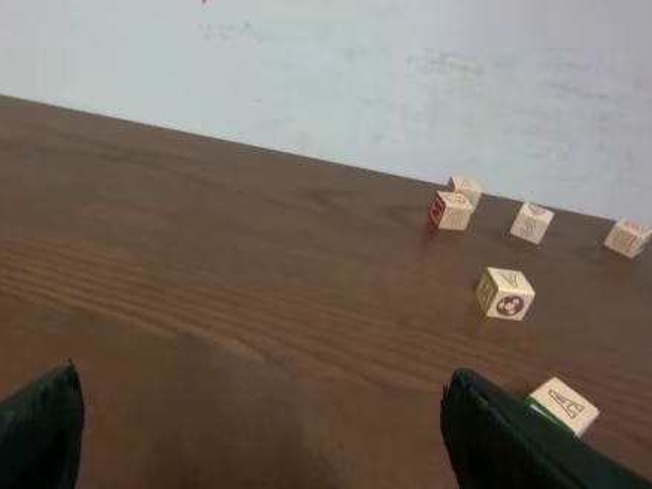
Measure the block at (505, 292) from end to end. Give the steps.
Physical size ≈ 4.0 cm
Opposite edges: (502, 318), (508, 269)
Size in the image = √((508 - 502)² + (318 - 269)²) = 49 px
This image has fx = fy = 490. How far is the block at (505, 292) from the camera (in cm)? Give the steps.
Distance = focal length · physical size / size in the image = 490 · 4.0 / 49 = 40.0 cm
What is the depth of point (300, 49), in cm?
55.2
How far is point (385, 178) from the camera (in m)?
0.601
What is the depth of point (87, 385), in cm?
29.0
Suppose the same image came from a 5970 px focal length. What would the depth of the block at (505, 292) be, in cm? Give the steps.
Distance = focal length · physical size / size in the image = 5970 · 4.0 / 49 = 487.3 cm
